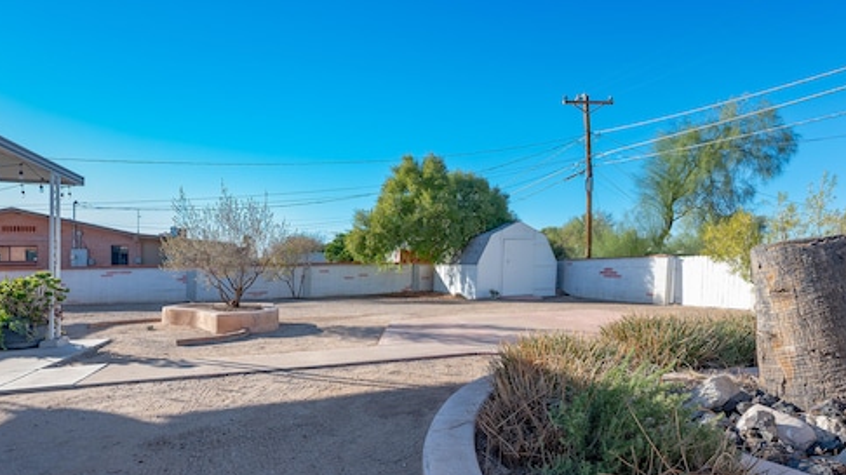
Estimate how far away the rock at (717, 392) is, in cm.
403.1
